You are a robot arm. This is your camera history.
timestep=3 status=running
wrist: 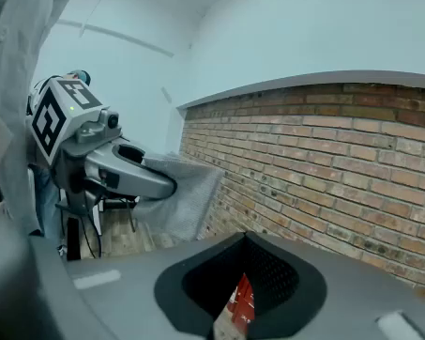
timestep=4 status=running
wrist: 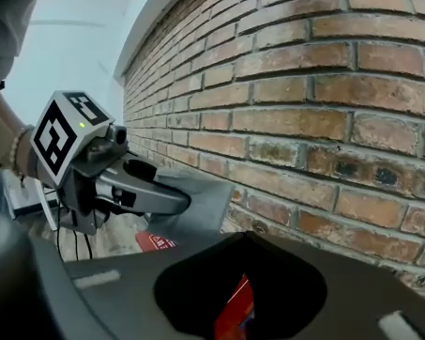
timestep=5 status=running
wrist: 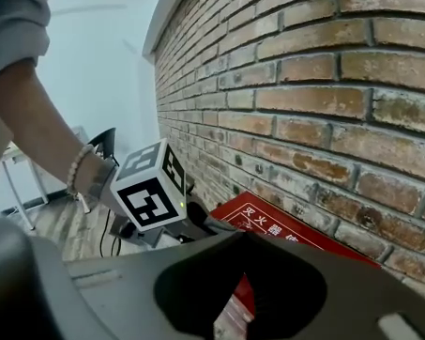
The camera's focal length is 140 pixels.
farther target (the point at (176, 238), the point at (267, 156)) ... point at (267, 156)
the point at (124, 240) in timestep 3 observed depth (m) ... 1.31
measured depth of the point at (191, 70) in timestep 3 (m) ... 1.55
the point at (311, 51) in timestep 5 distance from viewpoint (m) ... 0.16
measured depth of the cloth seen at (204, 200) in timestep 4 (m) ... 0.18
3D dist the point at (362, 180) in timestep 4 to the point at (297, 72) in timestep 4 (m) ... 0.21
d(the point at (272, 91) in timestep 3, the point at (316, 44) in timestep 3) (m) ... 0.39
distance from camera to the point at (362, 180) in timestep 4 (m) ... 0.14
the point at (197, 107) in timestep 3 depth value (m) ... 1.63
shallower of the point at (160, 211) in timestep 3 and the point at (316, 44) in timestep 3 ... point at (160, 211) in timestep 3
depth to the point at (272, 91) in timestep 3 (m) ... 0.76
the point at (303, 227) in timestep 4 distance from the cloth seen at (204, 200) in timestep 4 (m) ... 0.20
